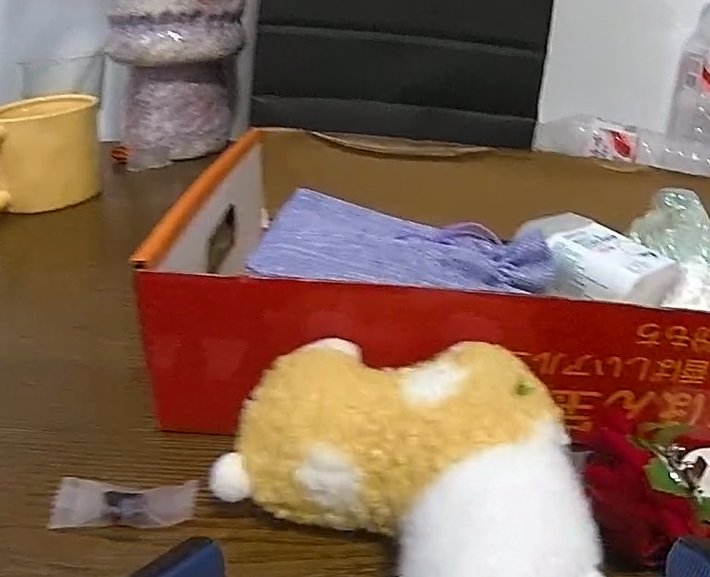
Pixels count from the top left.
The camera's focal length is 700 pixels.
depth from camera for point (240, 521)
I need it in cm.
23 centimetres or so.
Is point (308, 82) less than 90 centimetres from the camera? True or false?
true
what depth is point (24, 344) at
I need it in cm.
Estimated at 33 centimetres.
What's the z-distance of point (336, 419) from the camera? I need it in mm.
Somewhere near 204 millimetres.
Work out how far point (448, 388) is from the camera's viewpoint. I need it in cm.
It's about 20 centimetres away.
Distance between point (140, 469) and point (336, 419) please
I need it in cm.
About 9 centimetres.
